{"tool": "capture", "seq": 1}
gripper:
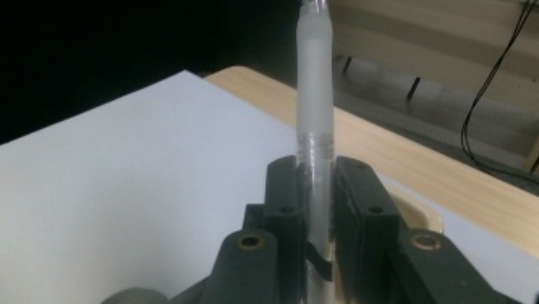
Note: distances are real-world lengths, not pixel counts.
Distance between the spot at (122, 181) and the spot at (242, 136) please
Approx. 14 centimetres.

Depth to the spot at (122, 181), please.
Approx. 36 centimetres.

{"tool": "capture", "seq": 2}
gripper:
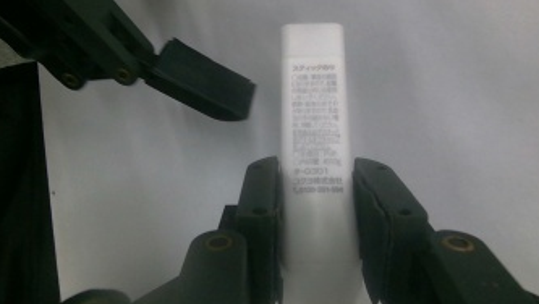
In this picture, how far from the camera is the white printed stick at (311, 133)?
Approx. 8 centimetres.

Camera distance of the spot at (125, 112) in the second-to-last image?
Approx. 47 centimetres.

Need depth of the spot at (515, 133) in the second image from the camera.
Approx. 15 centimetres.

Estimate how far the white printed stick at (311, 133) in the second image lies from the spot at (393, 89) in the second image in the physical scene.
Approx. 10 centimetres.

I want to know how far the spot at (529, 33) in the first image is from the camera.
Approx. 110 centimetres.

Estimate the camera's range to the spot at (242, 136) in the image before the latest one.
Approx. 41 centimetres.

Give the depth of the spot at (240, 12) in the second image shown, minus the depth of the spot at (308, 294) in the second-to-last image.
11 centimetres.

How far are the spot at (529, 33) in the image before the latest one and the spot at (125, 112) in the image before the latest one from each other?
Approx. 125 centimetres.

